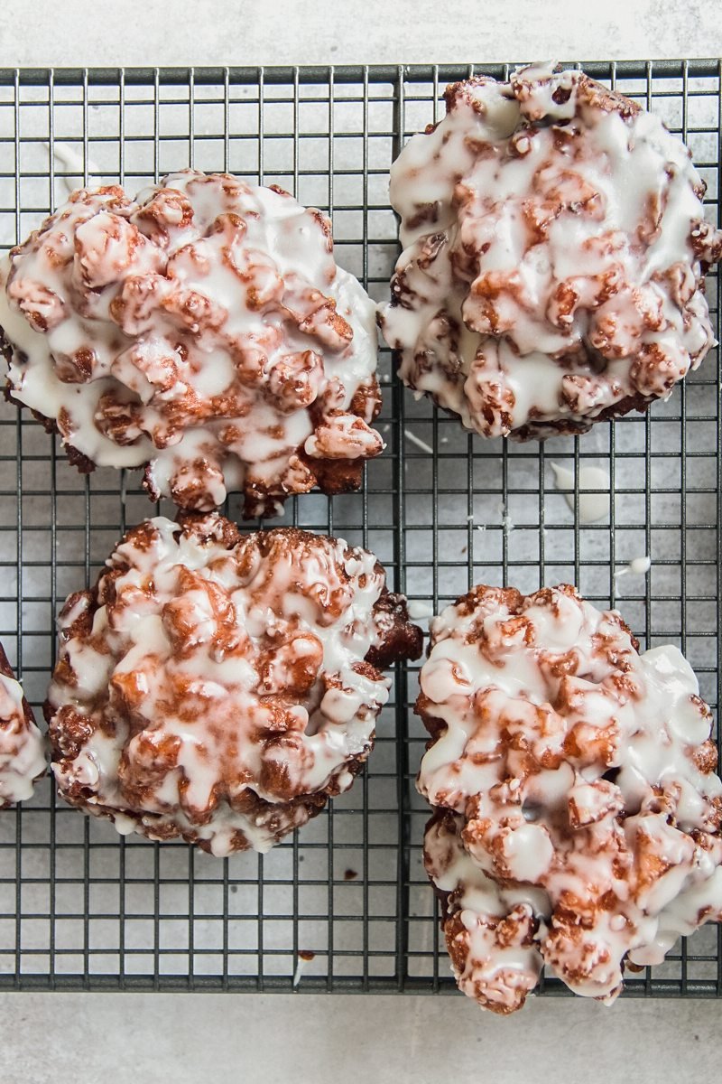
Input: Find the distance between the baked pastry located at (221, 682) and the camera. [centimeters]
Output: About 46.6 cm
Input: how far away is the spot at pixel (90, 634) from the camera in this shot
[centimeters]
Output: About 48.6 cm
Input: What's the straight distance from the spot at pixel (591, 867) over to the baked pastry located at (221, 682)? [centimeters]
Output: About 11.1 cm
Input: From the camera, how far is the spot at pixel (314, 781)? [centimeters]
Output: About 47.3 cm
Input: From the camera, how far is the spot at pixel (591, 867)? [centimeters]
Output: About 45.1 cm
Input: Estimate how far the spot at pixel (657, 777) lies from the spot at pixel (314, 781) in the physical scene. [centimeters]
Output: About 9.5 cm
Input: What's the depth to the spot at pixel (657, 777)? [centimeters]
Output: About 47.1 cm
